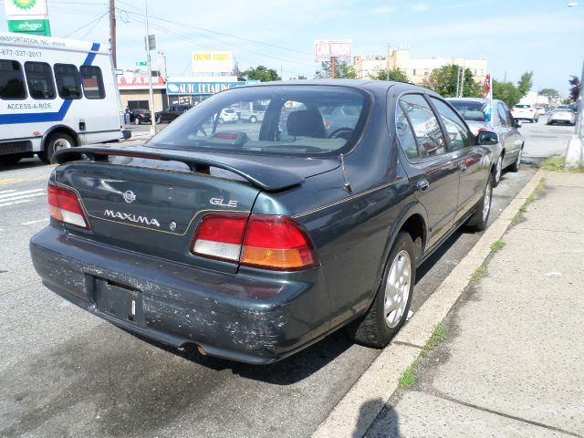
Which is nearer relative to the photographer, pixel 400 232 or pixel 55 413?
pixel 55 413

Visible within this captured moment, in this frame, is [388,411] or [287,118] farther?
[287,118]

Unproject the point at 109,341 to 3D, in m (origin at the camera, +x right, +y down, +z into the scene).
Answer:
(-1.21, 0.81, 3.42)

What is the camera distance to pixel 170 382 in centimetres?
293

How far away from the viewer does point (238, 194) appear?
2.30 metres

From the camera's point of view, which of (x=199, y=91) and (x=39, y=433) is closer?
(x=39, y=433)

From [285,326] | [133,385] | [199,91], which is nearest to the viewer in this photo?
[285,326]

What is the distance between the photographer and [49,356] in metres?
3.23

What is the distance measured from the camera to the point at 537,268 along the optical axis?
183 inches

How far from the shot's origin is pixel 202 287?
2.34 m

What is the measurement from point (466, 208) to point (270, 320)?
10.9 ft

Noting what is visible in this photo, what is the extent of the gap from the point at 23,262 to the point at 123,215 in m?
2.99

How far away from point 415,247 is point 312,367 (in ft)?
3.88

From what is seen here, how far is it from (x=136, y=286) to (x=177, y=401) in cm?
69

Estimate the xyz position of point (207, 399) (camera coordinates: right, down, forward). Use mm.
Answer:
(-452, 965, 2764)

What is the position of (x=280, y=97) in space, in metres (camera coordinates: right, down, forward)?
(-0.08, -0.83, 3.51)

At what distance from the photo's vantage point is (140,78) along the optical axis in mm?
54688

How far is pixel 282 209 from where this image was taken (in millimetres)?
2254

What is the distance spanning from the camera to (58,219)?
3.09 m

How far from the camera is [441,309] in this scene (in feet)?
12.3

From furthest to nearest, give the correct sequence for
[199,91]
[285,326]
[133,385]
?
[199,91], [133,385], [285,326]

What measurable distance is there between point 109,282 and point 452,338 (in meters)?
2.14

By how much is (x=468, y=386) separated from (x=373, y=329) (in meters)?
0.61
